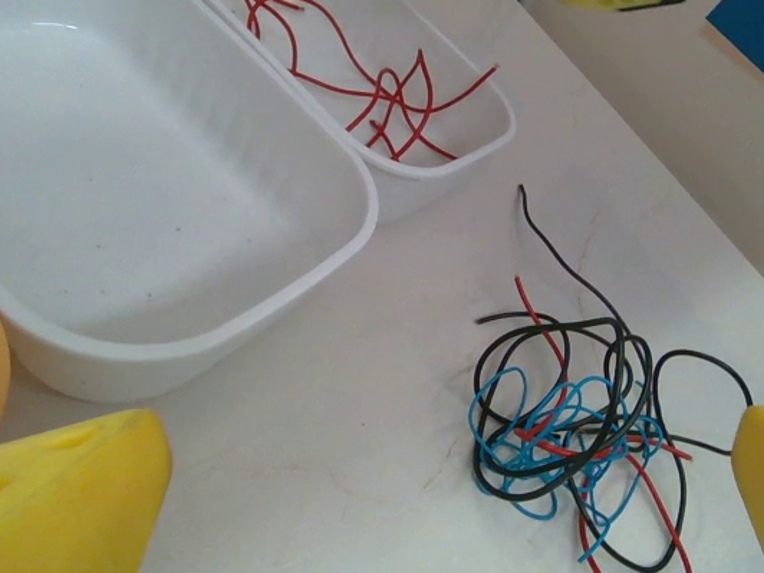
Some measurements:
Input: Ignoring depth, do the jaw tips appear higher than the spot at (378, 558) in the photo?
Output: yes
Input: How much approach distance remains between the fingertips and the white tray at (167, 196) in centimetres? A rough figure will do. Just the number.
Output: 20
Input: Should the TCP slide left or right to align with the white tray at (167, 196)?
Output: left
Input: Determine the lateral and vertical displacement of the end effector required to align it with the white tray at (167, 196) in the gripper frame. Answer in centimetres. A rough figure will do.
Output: 14 left / 4 down
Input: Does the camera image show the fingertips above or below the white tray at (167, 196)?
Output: below
